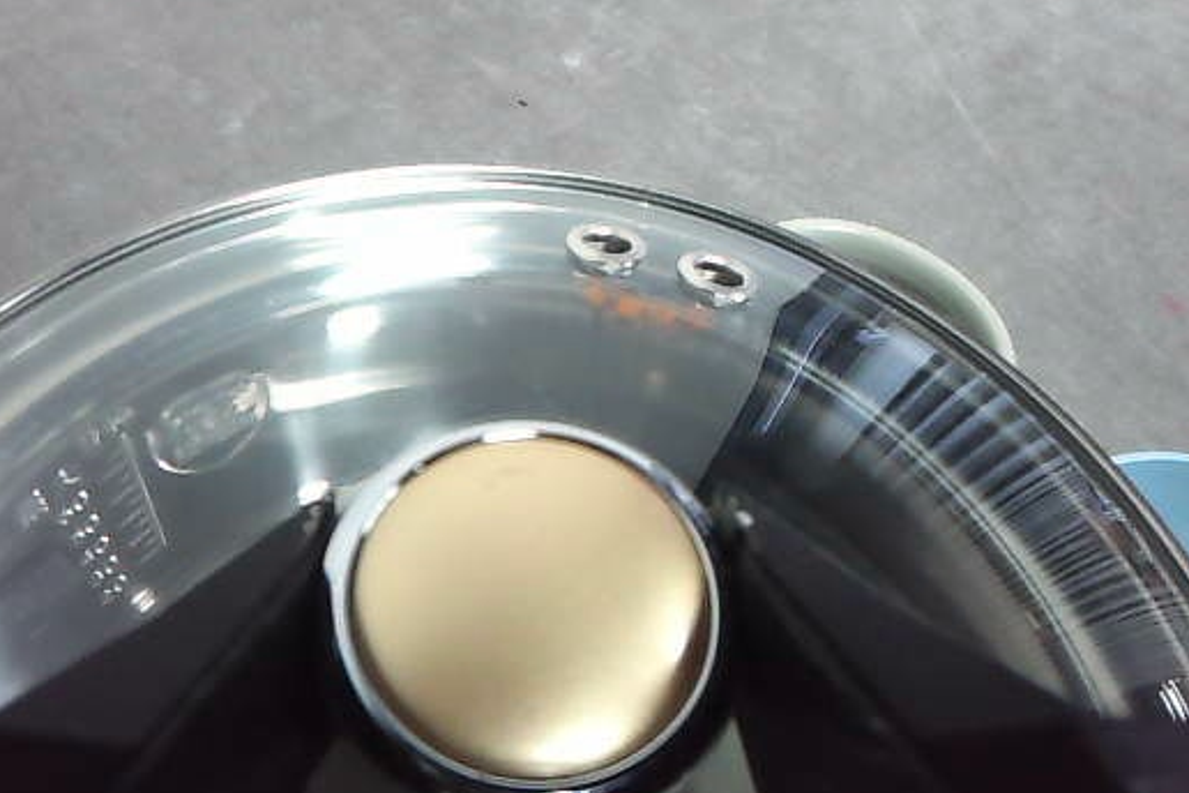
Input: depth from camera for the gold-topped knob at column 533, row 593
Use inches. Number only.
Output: 4
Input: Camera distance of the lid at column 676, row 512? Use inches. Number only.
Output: 4
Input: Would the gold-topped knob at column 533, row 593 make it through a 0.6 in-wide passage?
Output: No.
